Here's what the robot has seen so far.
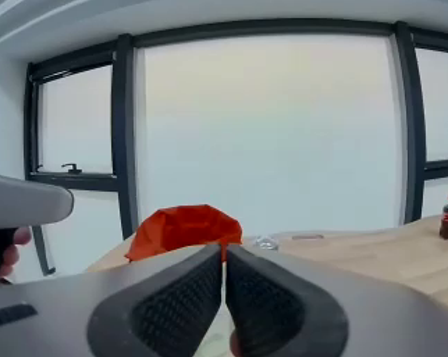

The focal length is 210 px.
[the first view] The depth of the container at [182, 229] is 16.8 inches.
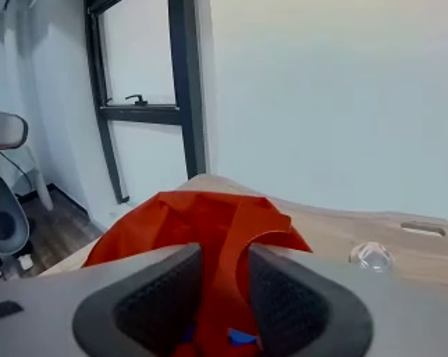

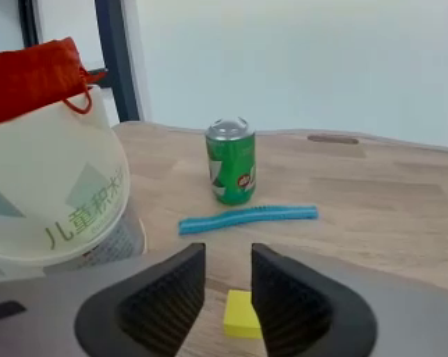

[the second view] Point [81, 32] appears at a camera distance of 44.5 inches.
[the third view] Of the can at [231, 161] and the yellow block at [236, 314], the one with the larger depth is the can.
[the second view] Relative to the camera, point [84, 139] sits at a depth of 57.1 inches.
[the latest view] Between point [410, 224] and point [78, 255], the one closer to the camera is point [78, 255].
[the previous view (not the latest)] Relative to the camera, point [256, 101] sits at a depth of 34.0 inches.
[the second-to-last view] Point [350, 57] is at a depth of 23.6 inches.
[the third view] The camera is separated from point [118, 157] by 7.4 inches.
